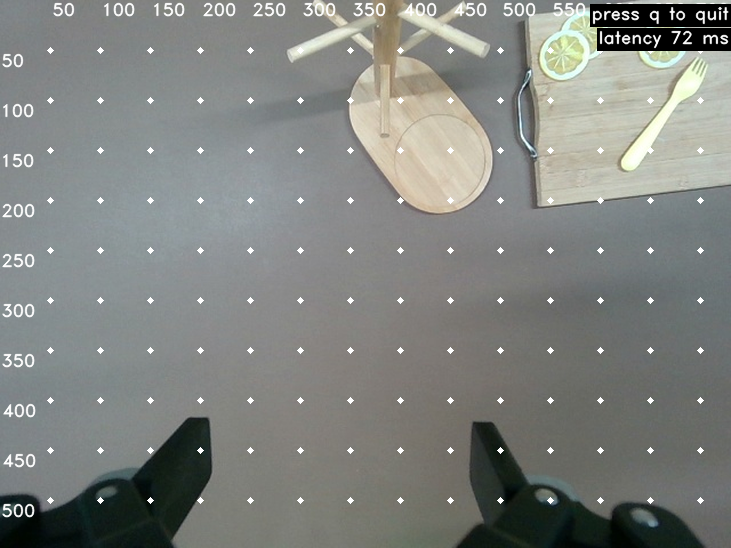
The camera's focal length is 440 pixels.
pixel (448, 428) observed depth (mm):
639
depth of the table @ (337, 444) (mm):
646
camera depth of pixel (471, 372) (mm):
628
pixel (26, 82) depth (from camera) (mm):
589
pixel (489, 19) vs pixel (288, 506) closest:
pixel (489, 19)
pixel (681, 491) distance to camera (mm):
642
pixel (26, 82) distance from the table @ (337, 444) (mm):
655
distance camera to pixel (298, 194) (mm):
602
